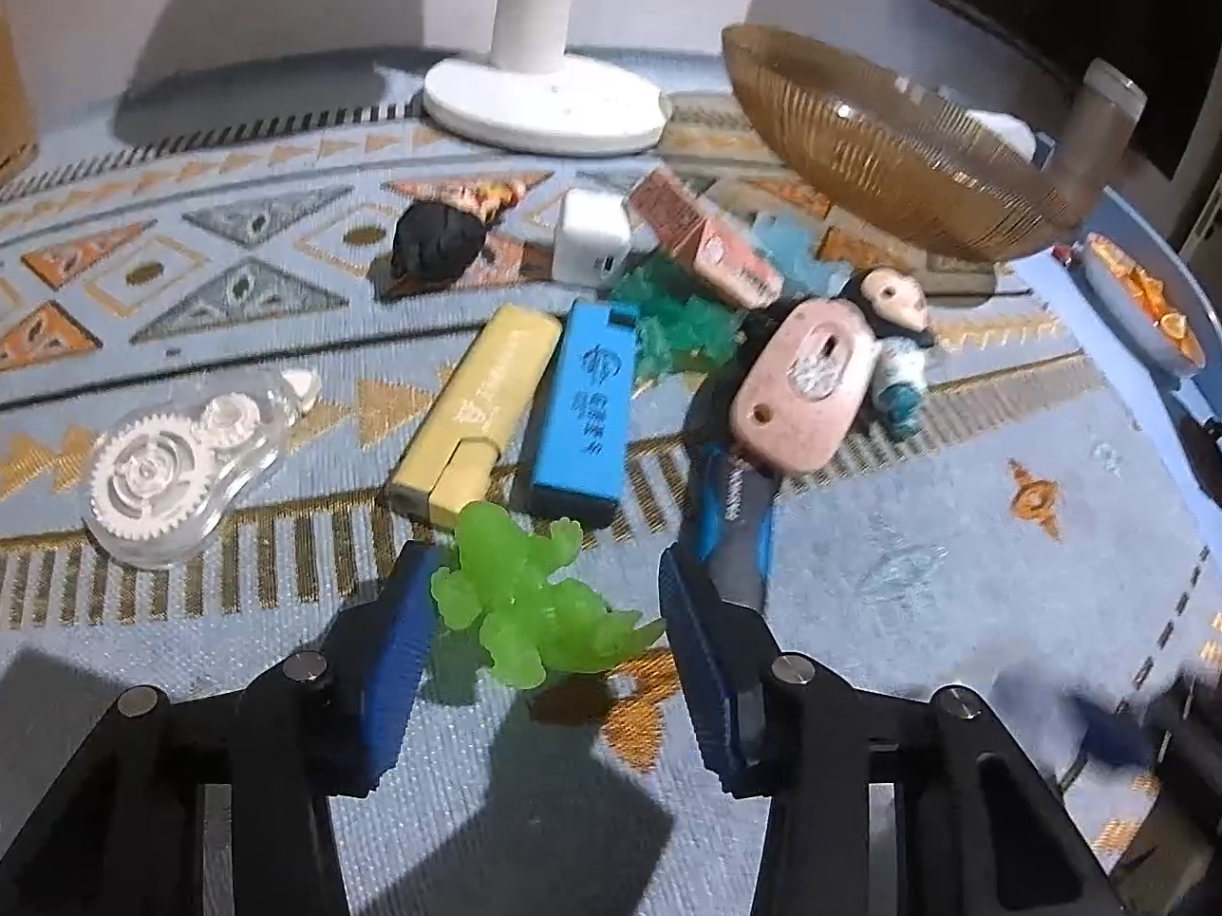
Suppose you trimmed away the right half of the picture. Would most of the small figurine seen at 892,296 remain? no
In a left-right flipped copy of this picture, which side would the yellow highlighter seen at 443,473 be on relative to the small figurine seen at 892,296, left or right? right
If the picture were flipped upside down, would the small figurine seen at 892,296 be below the yellow highlighter seen at 443,473? yes
Taking the top-left corner as the origin, which would have the minimum y pixel coordinate, the yellow highlighter seen at 443,473 or the small figurine seen at 892,296? the small figurine
